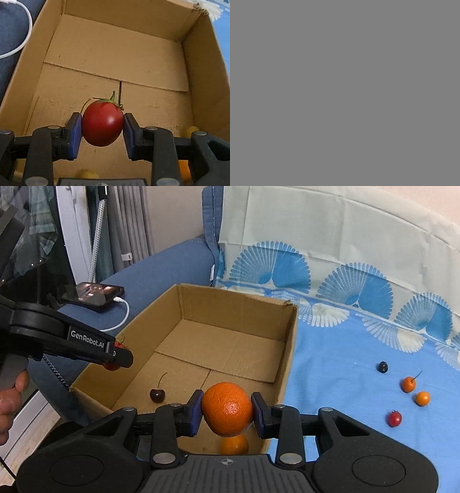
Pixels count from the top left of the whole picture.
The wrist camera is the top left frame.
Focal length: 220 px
Prompt: Can you tell me whether the cardboard box at 205,56 or the red tomato at 103,122 is closer to the camera?
Response: The red tomato, by the look of it.

Prompt: Depth reading at the point at 109,13?
Response: Roughly 411 millimeters.

Prompt: If I'm looking through this camera, how far away is the point at 205,37?
Response: I'd estimate 372 millimeters.

Prompt: Could you estimate how far the point at 5,156 is from the camera?
Response: The point at 5,156 sits about 78 millimeters away.

Prompt: When you look at this picture and think about how far things are from the camera, which would you say is nearer, the point at 71,83 or the point at 6,99?
Response: Pretty sure it's the point at 6,99.

Prompt: How far does the camera sit from the point at 113,54?
Response: I'd estimate 399 millimeters.

Prompt: What's the z-distance of the point at 187,8 from the camera?
Response: Roughly 380 millimeters from the viewpoint.

